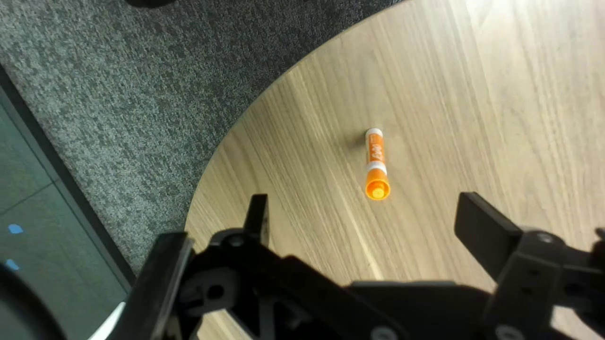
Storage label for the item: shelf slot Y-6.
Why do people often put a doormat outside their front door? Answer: People use a doormat to wipe dirt off their shoes before going inside.
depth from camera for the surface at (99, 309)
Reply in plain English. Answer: Looks like 1616 mm.
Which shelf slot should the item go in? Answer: The item should go in shelf slot Y-6.
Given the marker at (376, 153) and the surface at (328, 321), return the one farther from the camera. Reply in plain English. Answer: I think the marker at (376, 153).
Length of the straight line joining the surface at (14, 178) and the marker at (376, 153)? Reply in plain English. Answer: roughly 1565 mm
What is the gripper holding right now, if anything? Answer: nothing
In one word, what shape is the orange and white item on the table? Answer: cylindrical
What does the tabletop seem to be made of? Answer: The tabletop seems to be made of light-coloured wood.
